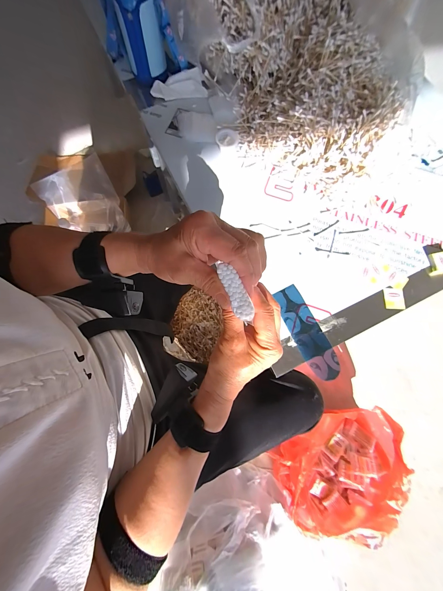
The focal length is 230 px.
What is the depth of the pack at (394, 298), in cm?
48.0
